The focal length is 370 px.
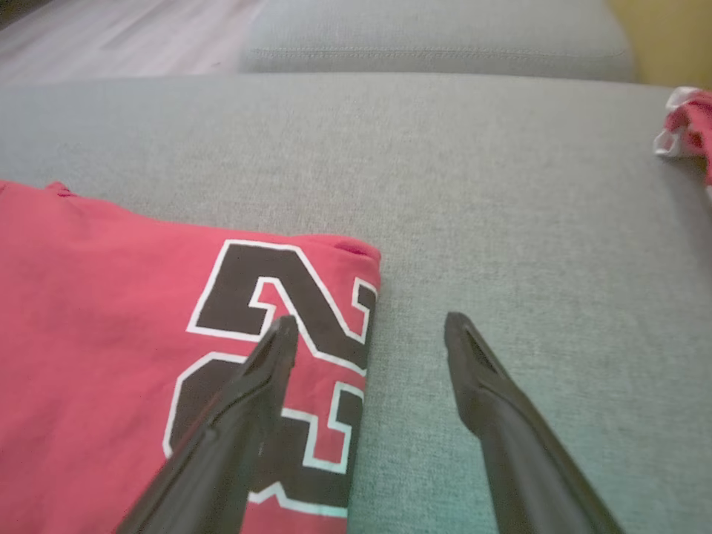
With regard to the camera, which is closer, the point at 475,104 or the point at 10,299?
the point at 10,299

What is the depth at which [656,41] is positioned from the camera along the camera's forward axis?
0.481 metres

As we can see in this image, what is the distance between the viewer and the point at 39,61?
1.475m

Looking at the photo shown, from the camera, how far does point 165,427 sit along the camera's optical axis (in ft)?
0.397

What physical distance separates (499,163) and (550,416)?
0.159 metres

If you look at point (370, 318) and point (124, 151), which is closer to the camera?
point (370, 318)

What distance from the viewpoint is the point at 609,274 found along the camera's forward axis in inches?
7.06

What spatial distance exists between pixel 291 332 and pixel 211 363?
0.044m

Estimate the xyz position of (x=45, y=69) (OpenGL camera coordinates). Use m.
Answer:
(-1.180, 0.752, -1.417)

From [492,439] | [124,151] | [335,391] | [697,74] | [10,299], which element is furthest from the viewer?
[697,74]

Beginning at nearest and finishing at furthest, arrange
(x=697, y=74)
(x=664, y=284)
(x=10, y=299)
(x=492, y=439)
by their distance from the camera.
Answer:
(x=492, y=439) < (x=10, y=299) < (x=664, y=284) < (x=697, y=74)

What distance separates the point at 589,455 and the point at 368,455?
0.085m

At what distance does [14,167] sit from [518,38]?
1.749 feet

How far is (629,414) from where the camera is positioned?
0.139 metres

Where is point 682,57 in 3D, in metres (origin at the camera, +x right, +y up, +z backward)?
(0.400, 0.258, -0.437)

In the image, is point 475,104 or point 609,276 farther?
point 475,104

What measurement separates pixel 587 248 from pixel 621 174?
77 millimetres

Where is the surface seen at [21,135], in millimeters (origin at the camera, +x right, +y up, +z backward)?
(-275, 109, -305)

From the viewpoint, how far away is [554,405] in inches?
5.62

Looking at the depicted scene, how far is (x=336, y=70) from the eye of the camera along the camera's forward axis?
498 millimetres

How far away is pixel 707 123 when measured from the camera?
0.636 ft

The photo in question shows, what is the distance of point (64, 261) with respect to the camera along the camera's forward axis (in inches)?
6.08

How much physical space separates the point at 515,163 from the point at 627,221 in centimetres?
7.4
